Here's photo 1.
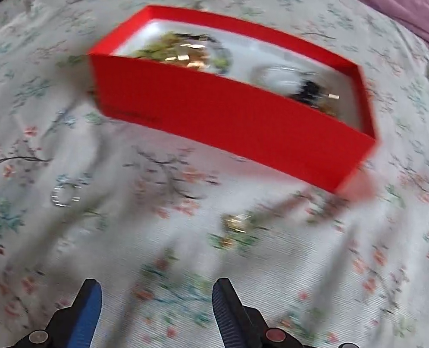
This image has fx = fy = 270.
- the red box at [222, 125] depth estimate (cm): 16.0
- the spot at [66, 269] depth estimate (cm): 12.0
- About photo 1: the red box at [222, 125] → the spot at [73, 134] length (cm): 10.2
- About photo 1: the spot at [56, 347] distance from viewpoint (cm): 5.5
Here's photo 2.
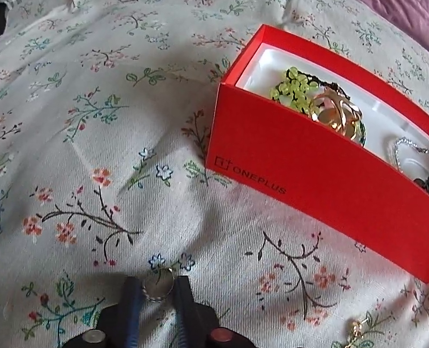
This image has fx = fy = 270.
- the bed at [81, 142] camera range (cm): 14.2
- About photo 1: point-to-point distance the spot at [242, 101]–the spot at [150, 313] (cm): 12.1
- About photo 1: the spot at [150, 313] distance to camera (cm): 11.5
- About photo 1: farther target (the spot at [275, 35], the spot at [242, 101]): spot at [275, 35]
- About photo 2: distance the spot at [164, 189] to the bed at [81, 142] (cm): 6.0
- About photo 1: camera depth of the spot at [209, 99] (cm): 14.7
